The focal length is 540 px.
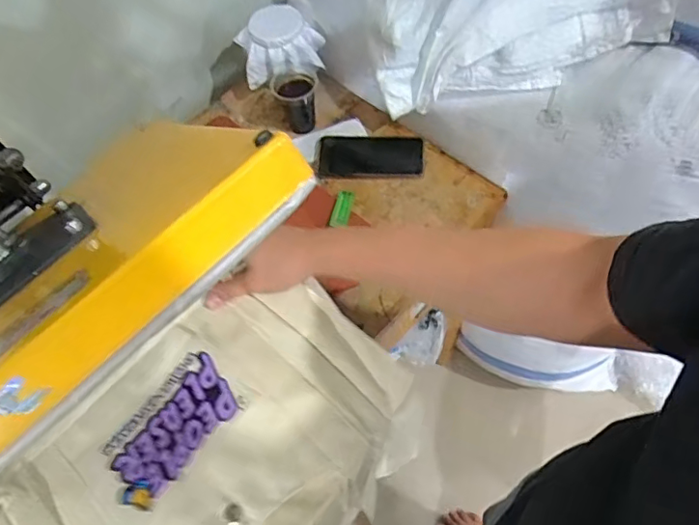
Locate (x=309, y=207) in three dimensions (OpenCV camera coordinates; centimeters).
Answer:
(-6.0, -8.3, 79.8)

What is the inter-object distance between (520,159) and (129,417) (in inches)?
23.43

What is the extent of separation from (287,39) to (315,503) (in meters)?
0.688

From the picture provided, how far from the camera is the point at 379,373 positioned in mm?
520

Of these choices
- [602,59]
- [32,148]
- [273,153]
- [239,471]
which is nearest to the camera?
[273,153]

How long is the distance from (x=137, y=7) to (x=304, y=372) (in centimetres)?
66.1

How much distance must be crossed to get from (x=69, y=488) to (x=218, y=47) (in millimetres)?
845

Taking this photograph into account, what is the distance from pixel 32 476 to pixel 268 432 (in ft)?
0.697

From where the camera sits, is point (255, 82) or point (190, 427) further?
point (255, 82)

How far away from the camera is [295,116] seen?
2.819ft

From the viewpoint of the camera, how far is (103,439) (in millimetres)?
494

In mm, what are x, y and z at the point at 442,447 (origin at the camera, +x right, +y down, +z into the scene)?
(243, 482, 1401)

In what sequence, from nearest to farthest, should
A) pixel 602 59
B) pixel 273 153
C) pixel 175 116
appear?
1. pixel 273 153
2. pixel 602 59
3. pixel 175 116

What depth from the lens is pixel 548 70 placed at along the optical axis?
741mm

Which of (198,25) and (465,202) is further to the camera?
(198,25)

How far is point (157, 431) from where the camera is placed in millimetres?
490

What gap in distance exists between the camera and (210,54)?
40.39 inches

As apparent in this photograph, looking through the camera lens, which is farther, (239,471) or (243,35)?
(243,35)

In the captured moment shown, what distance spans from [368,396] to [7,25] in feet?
2.234

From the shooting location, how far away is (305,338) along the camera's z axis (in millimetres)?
508

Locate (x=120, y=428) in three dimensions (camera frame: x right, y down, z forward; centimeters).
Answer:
(-21.2, 15.3, 49.8)

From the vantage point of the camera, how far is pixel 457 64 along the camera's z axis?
2.469 ft

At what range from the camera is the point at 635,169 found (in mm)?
696
